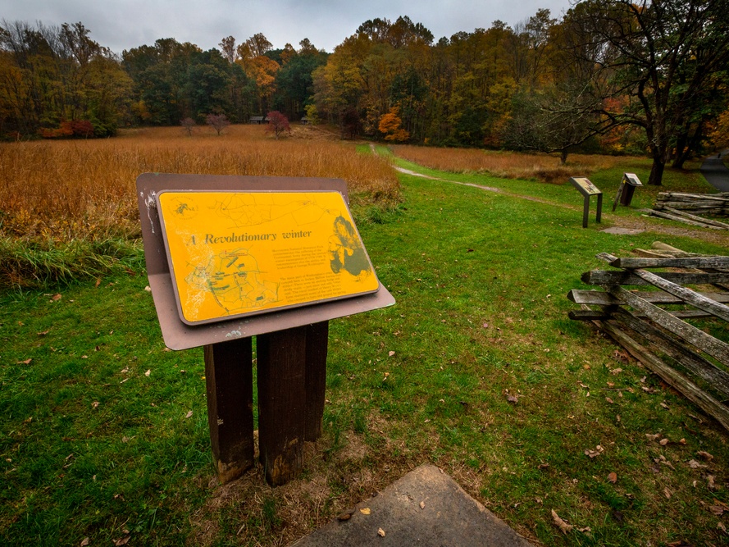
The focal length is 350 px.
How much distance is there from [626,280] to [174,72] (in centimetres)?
8049

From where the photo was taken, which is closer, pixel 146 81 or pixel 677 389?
pixel 677 389

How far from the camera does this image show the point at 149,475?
257 centimetres

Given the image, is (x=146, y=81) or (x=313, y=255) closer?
(x=313, y=255)

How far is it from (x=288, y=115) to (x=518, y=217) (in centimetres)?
7294

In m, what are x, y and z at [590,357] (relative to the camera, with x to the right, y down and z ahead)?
(2.80, 1.03, 4.41)

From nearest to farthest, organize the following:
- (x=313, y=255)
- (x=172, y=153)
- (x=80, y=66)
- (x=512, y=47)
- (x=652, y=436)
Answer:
(x=313, y=255)
(x=652, y=436)
(x=172, y=153)
(x=80, y=66)
(x=512, y=47)

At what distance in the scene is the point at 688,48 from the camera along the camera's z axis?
60.0 ft

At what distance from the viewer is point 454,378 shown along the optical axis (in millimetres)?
3939

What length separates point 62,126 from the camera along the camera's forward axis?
37.9 meters

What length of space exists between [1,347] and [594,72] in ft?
106

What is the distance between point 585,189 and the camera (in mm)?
10160

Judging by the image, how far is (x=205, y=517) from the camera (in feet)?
7.65

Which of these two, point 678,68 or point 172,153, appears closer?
point 172,153

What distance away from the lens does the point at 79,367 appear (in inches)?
143

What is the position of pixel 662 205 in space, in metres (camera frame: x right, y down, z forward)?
(12.10, -2.78, 14.56)

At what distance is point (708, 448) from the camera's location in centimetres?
312

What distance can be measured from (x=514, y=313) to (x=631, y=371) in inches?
62.8

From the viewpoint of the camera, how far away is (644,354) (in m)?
4.19

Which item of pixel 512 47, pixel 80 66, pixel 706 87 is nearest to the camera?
pixel 706 87

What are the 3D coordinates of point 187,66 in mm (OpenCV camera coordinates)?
(-33276, -38824, 65782)

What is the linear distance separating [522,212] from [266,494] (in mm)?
12013

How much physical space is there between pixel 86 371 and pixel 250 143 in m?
24.7
